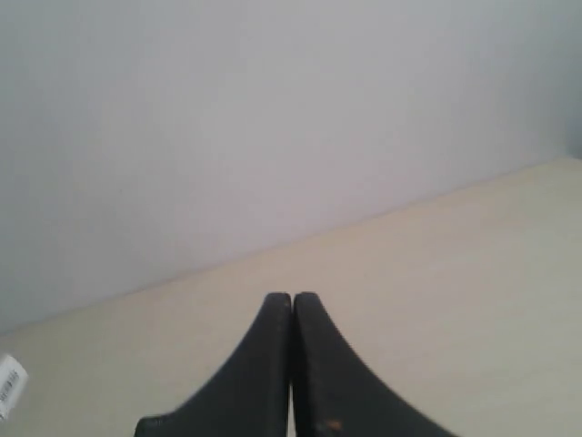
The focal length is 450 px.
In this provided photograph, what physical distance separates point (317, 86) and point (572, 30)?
0.334m

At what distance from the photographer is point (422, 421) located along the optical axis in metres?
0.065

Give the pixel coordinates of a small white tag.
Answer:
(9, 381)

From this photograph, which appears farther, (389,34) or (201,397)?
(389,34)

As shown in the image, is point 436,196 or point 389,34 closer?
point 389,34

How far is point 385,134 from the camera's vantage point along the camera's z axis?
62.6 cm

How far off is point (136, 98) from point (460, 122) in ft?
1.431

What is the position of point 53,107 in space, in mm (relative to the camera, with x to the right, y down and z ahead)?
(-300, -117, 574)

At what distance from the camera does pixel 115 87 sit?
1.864ft

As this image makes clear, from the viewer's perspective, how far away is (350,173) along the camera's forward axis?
649 mm

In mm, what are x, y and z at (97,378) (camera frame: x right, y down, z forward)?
(-231, 214, 545)

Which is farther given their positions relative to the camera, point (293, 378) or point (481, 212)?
point (481, 212)

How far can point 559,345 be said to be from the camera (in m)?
0.379

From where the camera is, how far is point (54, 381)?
0.568 metres

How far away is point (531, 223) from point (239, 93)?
39.4 centimetres

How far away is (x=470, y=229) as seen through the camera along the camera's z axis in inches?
22.37

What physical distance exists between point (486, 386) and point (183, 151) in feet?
1.473

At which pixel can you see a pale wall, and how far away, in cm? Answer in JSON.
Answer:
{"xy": [273, 118], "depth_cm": 60.3}

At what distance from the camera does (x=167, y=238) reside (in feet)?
2.204
